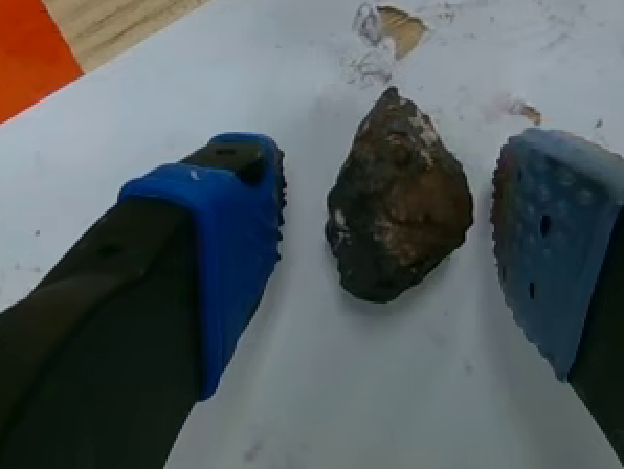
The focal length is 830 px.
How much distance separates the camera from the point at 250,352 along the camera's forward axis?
12.8cm

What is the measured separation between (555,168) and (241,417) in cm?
6.1

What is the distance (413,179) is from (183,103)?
0.038 meters

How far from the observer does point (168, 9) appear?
0.119 meters

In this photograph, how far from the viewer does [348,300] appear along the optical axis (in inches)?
4.98

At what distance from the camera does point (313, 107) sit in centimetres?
12.1

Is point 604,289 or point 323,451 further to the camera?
point 323,451

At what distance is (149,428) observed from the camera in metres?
0.107

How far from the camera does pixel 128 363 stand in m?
0.098

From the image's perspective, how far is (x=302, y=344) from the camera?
0.128 m

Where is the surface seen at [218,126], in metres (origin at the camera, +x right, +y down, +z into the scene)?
(-0.014, -0.016, 0.122)

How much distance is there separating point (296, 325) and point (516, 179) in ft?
0.130

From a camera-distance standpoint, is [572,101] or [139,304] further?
[572,101]

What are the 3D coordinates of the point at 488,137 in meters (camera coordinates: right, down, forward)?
(0.026, -0.015, 0.121)

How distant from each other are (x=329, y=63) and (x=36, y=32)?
4.3 centimetres

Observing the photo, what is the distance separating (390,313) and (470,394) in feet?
0.059

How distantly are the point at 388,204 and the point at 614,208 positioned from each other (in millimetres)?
28

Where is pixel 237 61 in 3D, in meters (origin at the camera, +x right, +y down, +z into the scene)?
(-0.011, -0.025, 0.120)

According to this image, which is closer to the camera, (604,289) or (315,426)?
(604,289)

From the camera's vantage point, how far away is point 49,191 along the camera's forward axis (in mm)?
124

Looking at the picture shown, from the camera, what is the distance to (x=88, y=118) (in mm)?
122
